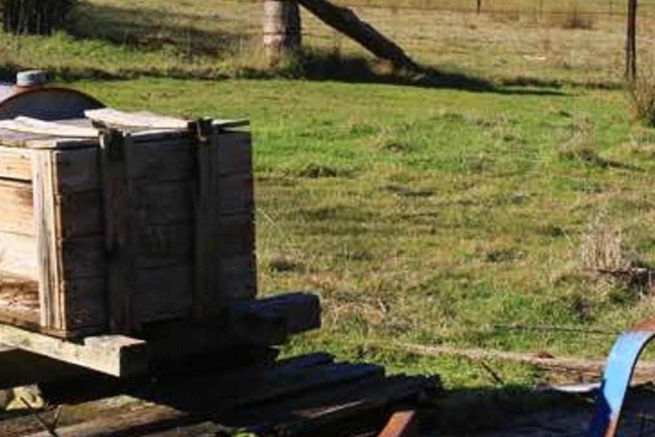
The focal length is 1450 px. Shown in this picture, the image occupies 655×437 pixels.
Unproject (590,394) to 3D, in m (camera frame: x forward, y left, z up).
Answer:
(6.97, -1.26, -0.84)

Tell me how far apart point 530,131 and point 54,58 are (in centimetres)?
751

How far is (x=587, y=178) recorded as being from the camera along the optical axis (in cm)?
1319

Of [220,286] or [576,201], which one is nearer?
[220,286]

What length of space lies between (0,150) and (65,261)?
1.60ft

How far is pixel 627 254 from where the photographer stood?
973cm

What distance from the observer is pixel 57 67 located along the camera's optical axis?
19221mm

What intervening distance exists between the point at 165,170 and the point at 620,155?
10.1 metres

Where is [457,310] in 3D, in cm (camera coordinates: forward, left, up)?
(864, -77, -54)

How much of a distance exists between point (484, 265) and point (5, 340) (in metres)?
4.99

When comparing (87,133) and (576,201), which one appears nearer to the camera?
(87,133)

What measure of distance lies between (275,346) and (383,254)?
9.93 ft

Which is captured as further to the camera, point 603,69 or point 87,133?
point 603,69

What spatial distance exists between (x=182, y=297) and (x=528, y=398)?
7.73 feet

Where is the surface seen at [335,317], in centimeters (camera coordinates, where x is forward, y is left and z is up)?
(825, -5, -56)

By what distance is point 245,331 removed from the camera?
17.6 ft

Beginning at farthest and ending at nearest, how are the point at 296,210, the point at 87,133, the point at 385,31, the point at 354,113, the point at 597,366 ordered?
the point at 385,31 → the point at 354,113 → the point at 296,210 → the point at 597,366 → the point at 87,133

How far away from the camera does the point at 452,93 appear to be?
2102cm

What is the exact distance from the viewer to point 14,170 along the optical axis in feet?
16.2

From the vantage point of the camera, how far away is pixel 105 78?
19.3 metres

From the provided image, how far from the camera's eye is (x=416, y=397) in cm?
557

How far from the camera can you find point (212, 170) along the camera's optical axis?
5.10 meters

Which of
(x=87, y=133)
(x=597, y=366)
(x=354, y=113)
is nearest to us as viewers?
(x=87, y=133)
